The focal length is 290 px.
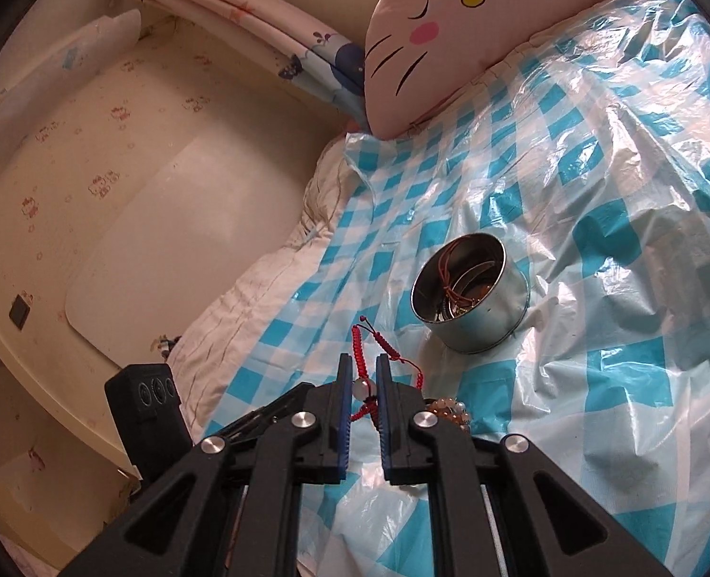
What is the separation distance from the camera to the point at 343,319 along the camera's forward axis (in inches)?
17.91

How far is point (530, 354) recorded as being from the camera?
178mm

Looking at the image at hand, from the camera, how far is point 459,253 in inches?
10.60

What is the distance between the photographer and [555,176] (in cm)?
22.8

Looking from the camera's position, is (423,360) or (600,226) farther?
(423,360)

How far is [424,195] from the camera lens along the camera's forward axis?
1.723 feet

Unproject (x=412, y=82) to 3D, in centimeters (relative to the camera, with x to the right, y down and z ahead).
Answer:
(16.5, -61.5, 70.6)

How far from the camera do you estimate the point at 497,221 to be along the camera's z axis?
289mm

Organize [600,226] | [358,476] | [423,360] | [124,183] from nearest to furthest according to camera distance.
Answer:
[600,226]
[358,476]
[423,360]
[124,183]

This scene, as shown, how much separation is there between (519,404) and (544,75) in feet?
1.908

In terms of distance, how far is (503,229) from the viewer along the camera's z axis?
10.96 inches

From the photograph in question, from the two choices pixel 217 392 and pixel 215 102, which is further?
pixel 215 102

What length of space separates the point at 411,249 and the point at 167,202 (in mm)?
863

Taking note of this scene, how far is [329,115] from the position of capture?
1214mm

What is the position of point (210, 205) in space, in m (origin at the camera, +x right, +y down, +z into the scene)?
(-0.501, -0.288, 0.901)

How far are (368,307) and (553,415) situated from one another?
12.68 inches

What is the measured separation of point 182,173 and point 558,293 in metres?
1.116

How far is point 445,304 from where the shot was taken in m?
0.275

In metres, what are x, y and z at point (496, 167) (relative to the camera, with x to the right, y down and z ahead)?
(0.200, -0.174, 0.356)

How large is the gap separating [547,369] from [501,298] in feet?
0.214

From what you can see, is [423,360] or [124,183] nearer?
[423,360]

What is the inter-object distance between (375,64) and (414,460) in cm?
101.1

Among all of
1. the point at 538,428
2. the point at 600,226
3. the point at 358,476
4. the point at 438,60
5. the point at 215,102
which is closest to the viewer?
the point at 538,428
